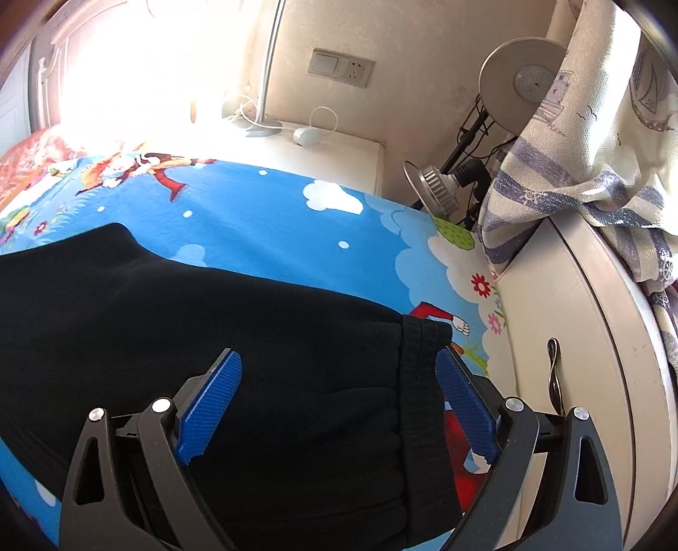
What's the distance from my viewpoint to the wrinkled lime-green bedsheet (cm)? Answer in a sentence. I can't find the wrinkled lime-green bedsheet in this picture.
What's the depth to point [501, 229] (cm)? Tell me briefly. Estimated at 30.2 cm.
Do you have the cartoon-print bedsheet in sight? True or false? True
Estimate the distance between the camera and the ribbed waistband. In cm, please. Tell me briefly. 17.8 cm from the camera.
